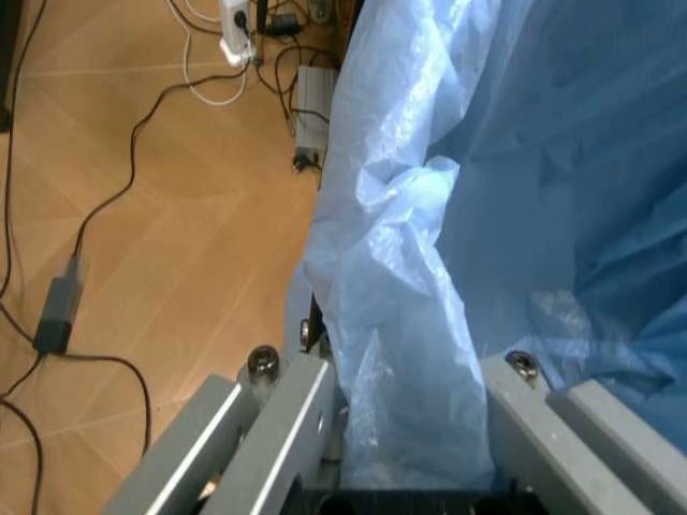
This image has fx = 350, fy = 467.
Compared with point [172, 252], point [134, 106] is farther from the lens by 135 mm.
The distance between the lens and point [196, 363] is 793 mm.
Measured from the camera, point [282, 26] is 1189 mm away.
